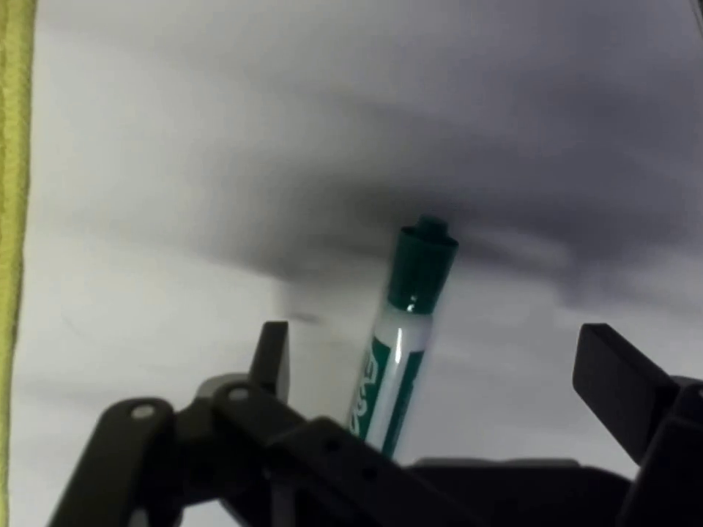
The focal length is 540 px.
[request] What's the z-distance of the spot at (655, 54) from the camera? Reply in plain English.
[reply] The z-distance from the camera to the spot at (655, 54) is 16.2 cm.
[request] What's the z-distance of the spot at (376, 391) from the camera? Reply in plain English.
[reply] The z-distance from the camera to the spot at (376, 391) is 18.3 cm.
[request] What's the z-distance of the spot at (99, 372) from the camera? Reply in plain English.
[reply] The z-distance from the camera to the spot at (99, 372) is 18.1 cm.
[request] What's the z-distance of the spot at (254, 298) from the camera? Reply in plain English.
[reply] The z-distance from the camera to the spot at (254, 298) is 17.7 cm.
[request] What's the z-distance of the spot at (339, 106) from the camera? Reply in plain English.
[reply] The z-distance from the camera to the spot at (339, 106) is 15.9 cm.
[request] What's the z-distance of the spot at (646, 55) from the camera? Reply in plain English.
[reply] The z-distance from the camera to the spot at (646, 55) is 16.2 cm.
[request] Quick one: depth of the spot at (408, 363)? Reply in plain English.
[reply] Along the camera's viewing axis, the spot at (408, 363) is 17.9 cm out.
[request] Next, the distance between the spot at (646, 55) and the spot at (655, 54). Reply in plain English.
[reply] Between the spot at (646, 55) and the spot at (655, 54), the distance is 0.3 cm.
